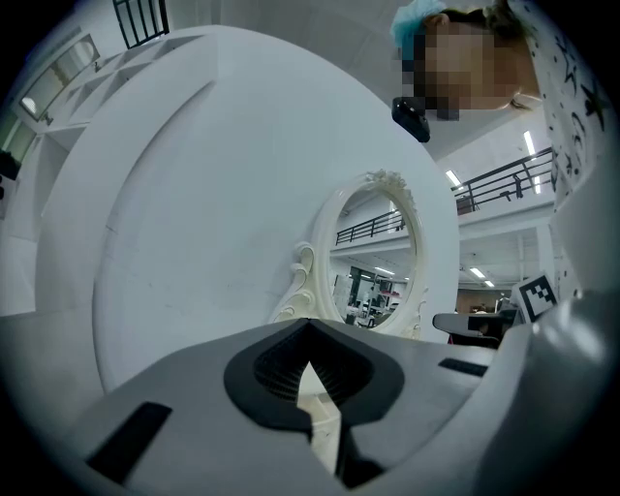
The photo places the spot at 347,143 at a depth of 549 mm.
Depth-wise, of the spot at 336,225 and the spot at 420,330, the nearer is the spot at 336,225.
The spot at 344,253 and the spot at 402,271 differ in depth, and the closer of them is the spot at 344,253.
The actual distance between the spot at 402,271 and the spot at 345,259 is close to 307 mm.
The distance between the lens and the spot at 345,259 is 486 mm.
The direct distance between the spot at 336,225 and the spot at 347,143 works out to 391 mm.
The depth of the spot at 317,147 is 505 mm.
